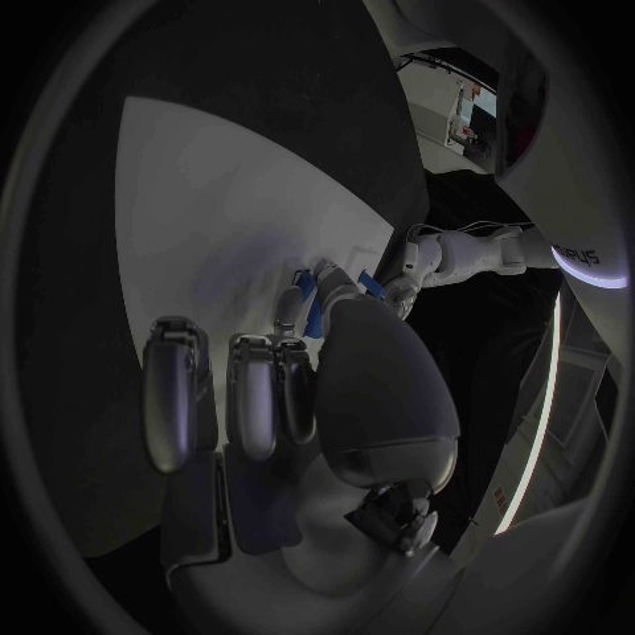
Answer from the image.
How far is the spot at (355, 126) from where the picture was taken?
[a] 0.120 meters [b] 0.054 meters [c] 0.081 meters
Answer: a
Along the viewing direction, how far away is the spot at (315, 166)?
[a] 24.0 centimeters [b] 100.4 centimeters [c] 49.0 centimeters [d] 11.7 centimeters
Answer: d
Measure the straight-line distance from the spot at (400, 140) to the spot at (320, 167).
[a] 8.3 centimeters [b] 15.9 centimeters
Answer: b
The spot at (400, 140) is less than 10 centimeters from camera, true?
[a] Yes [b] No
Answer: b
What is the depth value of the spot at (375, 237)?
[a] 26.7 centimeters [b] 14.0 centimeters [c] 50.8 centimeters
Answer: a
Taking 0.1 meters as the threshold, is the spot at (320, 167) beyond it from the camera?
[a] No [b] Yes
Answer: b
